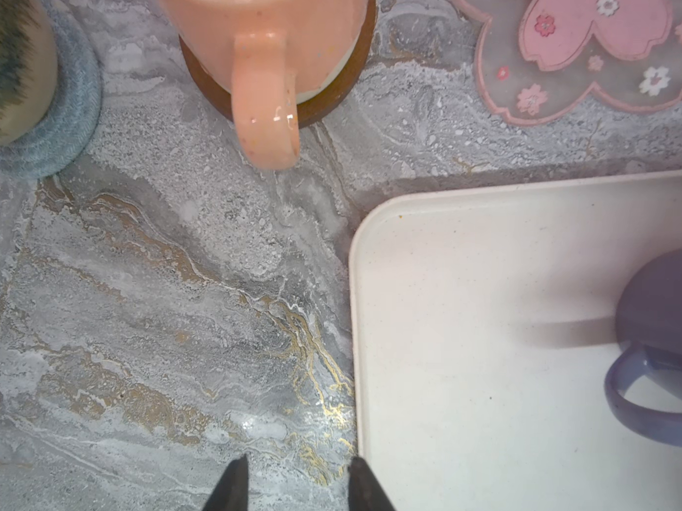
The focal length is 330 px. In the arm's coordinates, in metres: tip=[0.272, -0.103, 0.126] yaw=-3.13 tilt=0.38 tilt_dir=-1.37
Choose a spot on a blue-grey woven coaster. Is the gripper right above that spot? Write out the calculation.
Blue-grey woven coaster: pixel (53, 144)
Spot straight below the gripper: (308, 352)
Gap right in the picture: about -0.156 m
Gap up in the picture: about 0.121 m
Picture right, in the arm's axes = (cos(yaw), sin(yaw)) = (cos(-3.13), sin(-3.13)) = (-1.000, -0.012)
Picture up, in the arm's axes = (-sin(yaw), cos(yaw)) = (0.012, -1.000)
Move = gap right * picture right + gap up * picture up = -0.156 * (-1.000, -0.012) + 0.121 * (0.012, -1.000) = (0.157, -0.119) m
Target = tip + move = (0.272, -0.103) + (0.157, -0.119) = (0.429, -0.222) m
Distance to move = sqrt(0.157^2 + (-0.119)^2) = 0.197 m
Lined up (within 0.02 m)? 0.197 >= 0.02, so no
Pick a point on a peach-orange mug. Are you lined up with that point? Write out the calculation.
Peach-orange mug: pixel (273, 46)
Spot straight below the gripper: (308, 352)
Gap right in the picture: about -0.010 m
Gap up in the picture: about 0.122 m
Picture right, in the arm's axes = (cos(yaw), sin(yaw)) = (cos(-3.13), sin(-3.13)) = (-1.000, -0.012)
Picture up, in the arm's axes = (-sin(yaw), cos(yaw)) = (0.012, -1.000)
Move = gap right * picture right + gap up * picture up = -0.010 * (-1.000, -0.012) + 0.122 * (0.012, -1.000) = (0.011, -0.122) m
Target = tip + move = (0.272, -0.103) + (0.011, -0.122) = (0.283, -0.225) m
Distance to move = sqrt(0.011^2 + (-0.122)^2) = 0.122 m
Lined up (within 0.02 m)? 0.122 >= 0.02, so no
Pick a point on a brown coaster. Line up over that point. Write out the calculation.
Brown coaster: pixel (313, 109)
Spot straight below the gripper: (308, 352)
Gap right in the picture: about 0.003 m
Gap up in the picture: about 0.133 m
Picture right, in the arm's axes = (cos(yaw), sin(yaw)) = (cos(-3.13), sin(-3.13)) = (-1.000, -0.012)
Picture up, in the arm's axes = (-sin(yaw), cos(yaw)) = (0.012, -1.000)
Move = gap right * picture right + gap up * picture up = 0.003 * (-1.000, -0.012) + 0.133 * (0.012, -1.000) = (-0.001, -0.133) m
Target = tip + move = (0.272, -0.103) + (-0.001, -0.133) = (0.271, -0.236) m
Distance to move = sqrt((-0.001)^2 + (-0.133)^2) = 0.133 m
Lined up before the move (within 0.02 m)? 0.133 >= 0.02, so no
